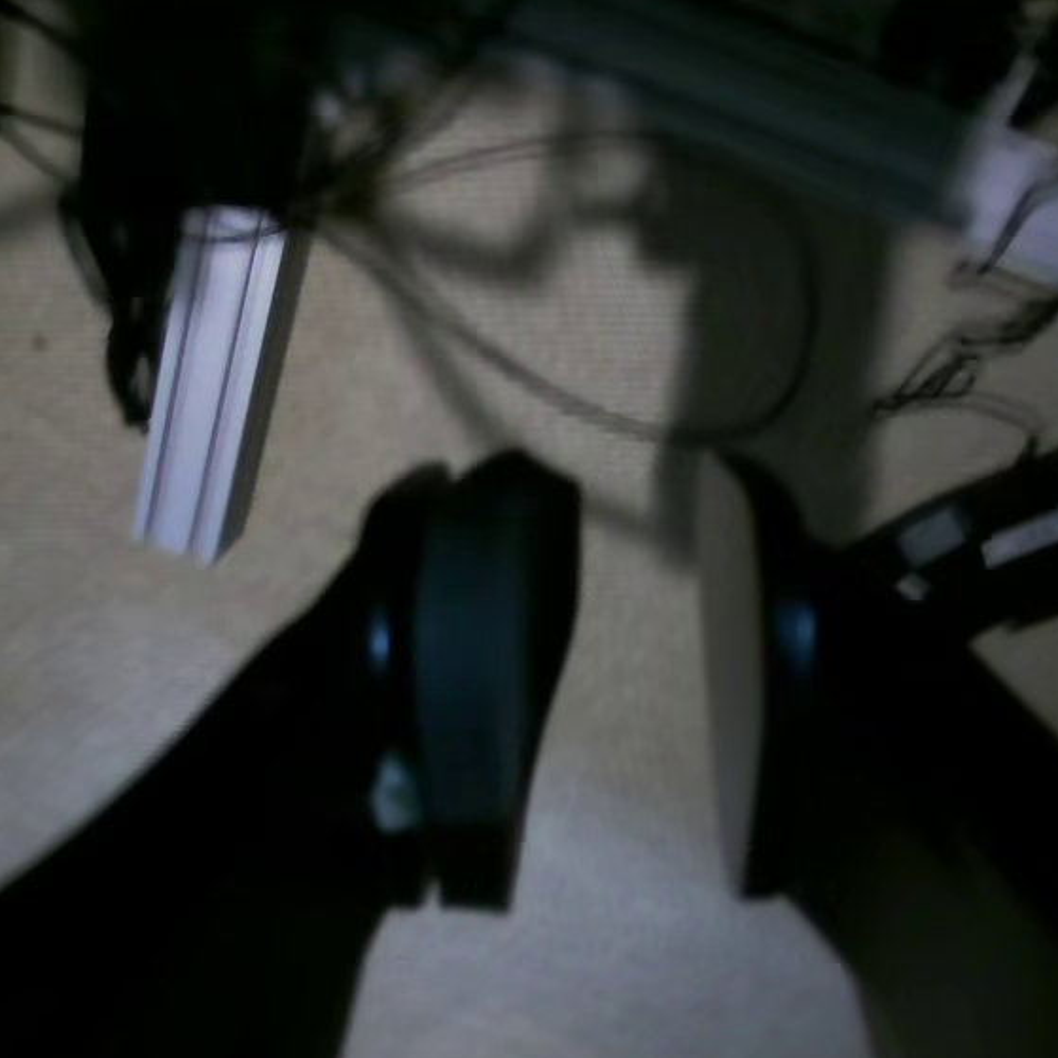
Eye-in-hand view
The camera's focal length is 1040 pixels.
The span of the pale metal rail at 211,373 from edge to edge is 61 millimeters.
Seen from the camera, the pale metal rail at 211,373 lies at a depth of 534 millimeters.
